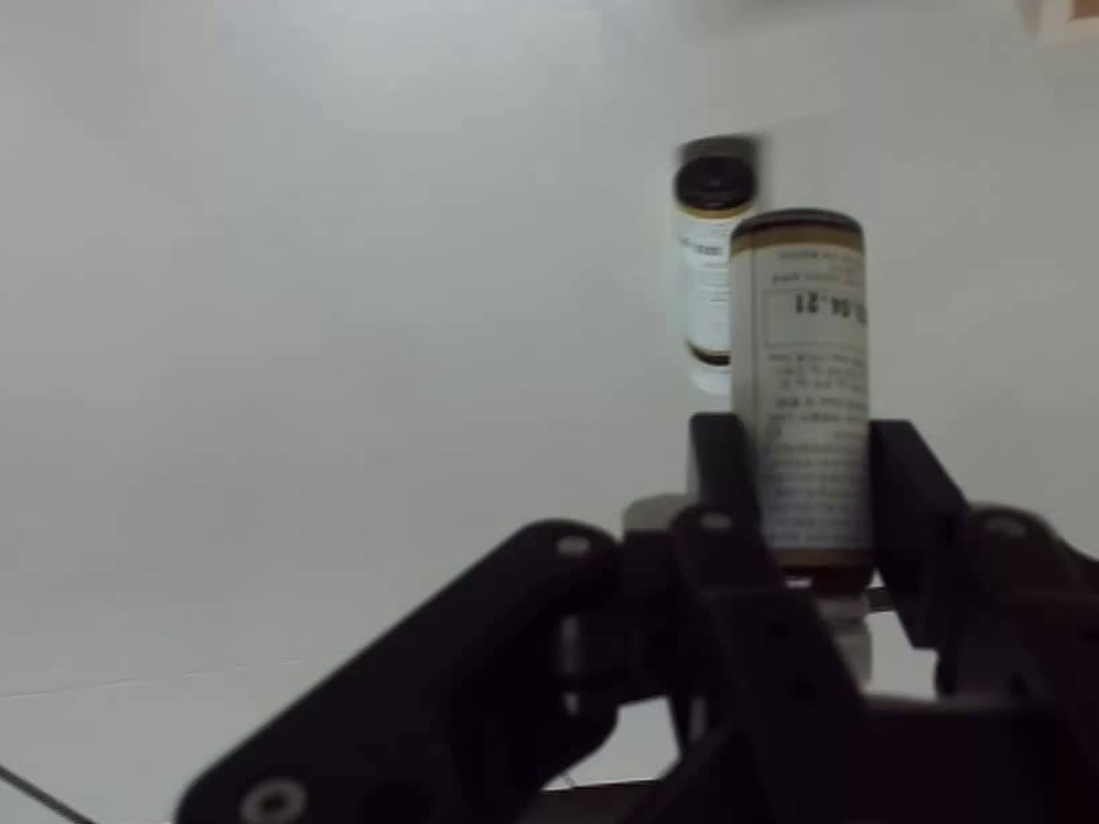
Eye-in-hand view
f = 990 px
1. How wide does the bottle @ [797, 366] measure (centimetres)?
Maybe 2.3 centimetres.
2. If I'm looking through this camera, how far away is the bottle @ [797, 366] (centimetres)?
The depth is 16.2 centimetres.
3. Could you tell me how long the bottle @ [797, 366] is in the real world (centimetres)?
It comes to about 6.1 centimetres.
